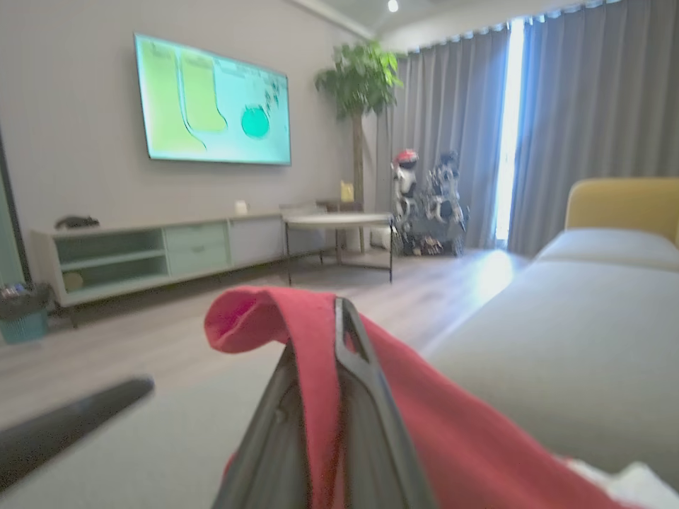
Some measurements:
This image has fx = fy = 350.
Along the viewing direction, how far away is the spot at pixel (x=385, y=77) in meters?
~3.35 m
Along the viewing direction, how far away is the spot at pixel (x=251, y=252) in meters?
~2.51 m
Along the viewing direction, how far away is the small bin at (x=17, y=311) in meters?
~1.43 m
